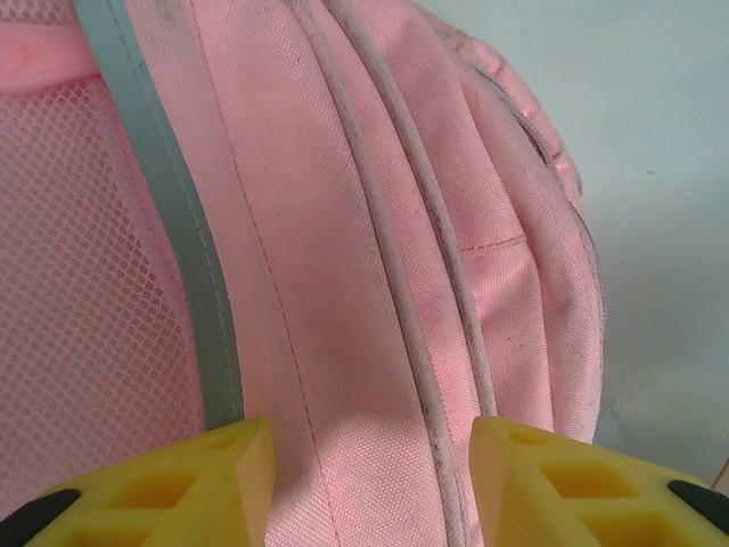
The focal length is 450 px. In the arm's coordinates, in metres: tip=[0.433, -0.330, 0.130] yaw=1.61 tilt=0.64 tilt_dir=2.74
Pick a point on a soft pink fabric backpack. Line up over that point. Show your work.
Soft pink fabric backpack: at (347, 236)
Where the gripper would land: (357, 428)
Error right in the picture ≈ -0.002 m
Error up in the picture ≈ 0.045 m
Picture right, in the arm's axes = (cos(yaw), sin(yaw)) = (cos(1.61), sin(1.61)) = (-0.039, 0.999)
Picture up, in the arm's axes = (-sin(yaw), cos(yaw)) = (-0.999, -0.039)
Move = error right × picture right + error up × picture up = -0.002 × (-0.039, 0.999) + 0.045 × (-0.999, -0.039) = (-0.045, -0.004) m
Target = tip + move = (0.433, -0.330) + (-0.045, -0.004) = (0.388, -0.334) m
Length of the move = √((-0.045)² + (-0.004)²) = 0.045 m
Already lined up (within 0.02 m)? 0.045 ≥ 0.02, so no
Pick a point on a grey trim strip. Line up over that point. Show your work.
Grey trim strip: at (105, 19)
Where the gripper would land: (357, 428)
Error right in the picture ≈ -0.054 m
Error up in the picture ≈ 0.083 m
Picture right, in the arm's axes = (cos(yaw), sin(yaw)) = (cos(1.61), sin(1.61)) = (-0.039, 0.999)
Picture up, in the arm's axes = (-sin(yaw), cos(yaw)) = (-0.999, -0.039)
Move = error right × picture right + error up × picture up = -0.054 × (-0.039, 0.999) + 0.083 × (-0.999, -0.039) = (-0.081, -0.057) m
Target = tip + move = (0.433, -0.330) + (-0.081, -0.057) = (0.352, -0.387) m
Length of the move = √((-0.081)² + (-0.057)²) = 0.099 m
Already lined up (within 0.02 m)? 0.099 ≥ 0.02, so no
